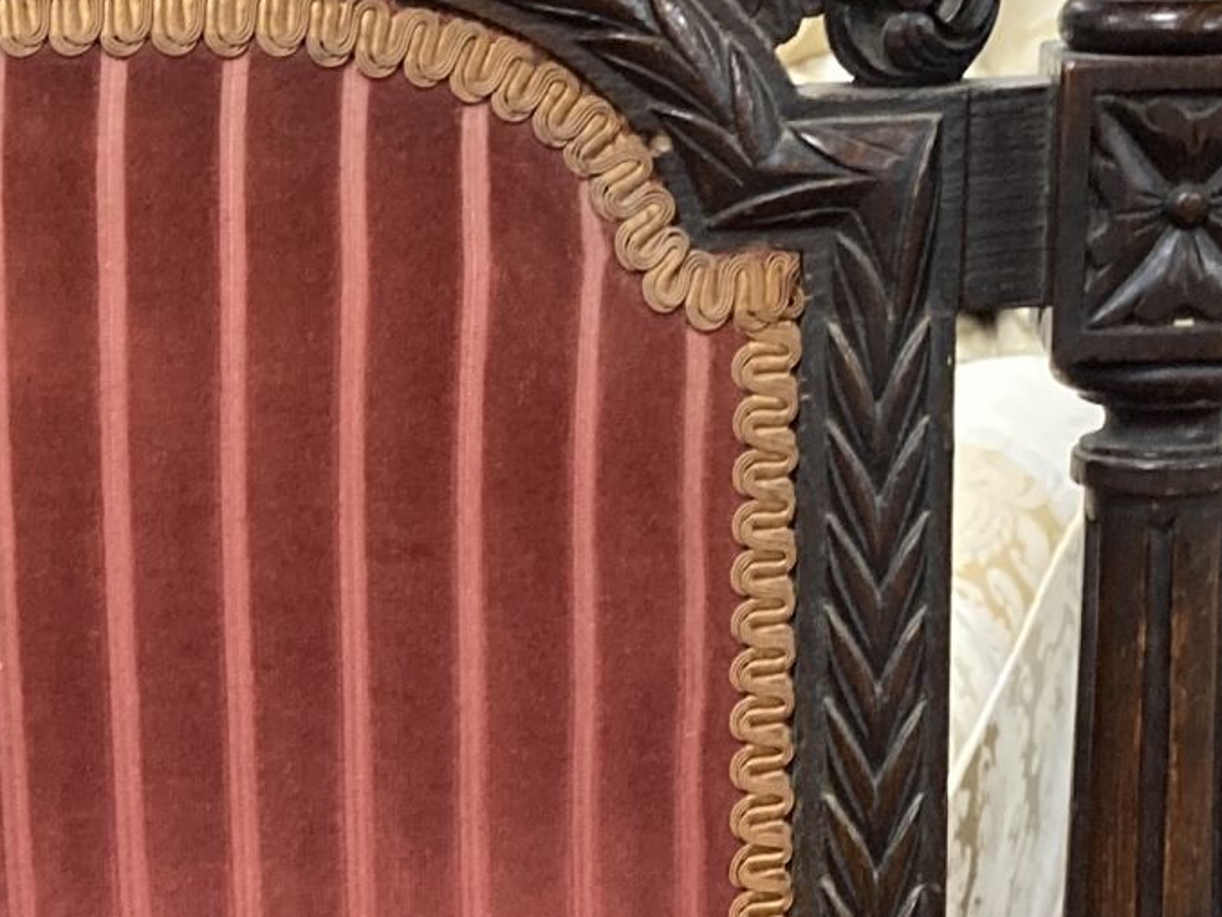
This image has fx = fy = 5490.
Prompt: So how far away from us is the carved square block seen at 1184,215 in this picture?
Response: Its depth is about 4.7 ft.

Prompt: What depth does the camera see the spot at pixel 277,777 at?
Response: It's about 4.9 ft away.

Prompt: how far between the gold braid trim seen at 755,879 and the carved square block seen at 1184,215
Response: I get 0.7 ft.

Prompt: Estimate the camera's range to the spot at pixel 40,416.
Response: Its depth is about 4.8 ft.

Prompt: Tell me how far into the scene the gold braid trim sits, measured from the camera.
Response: The gold braid trim sits about 4.9 ft away.

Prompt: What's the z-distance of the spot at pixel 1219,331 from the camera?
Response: 4.7 ft or so.

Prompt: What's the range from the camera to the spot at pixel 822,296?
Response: Around 4.7 ft.

